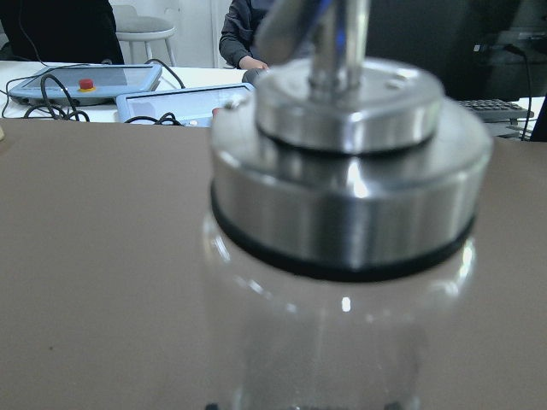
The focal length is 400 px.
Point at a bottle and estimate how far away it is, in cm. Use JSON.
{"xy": [337, 243], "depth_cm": 28.7}
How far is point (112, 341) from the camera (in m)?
0.237
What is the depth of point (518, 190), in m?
0.404
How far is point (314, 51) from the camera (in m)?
0.301
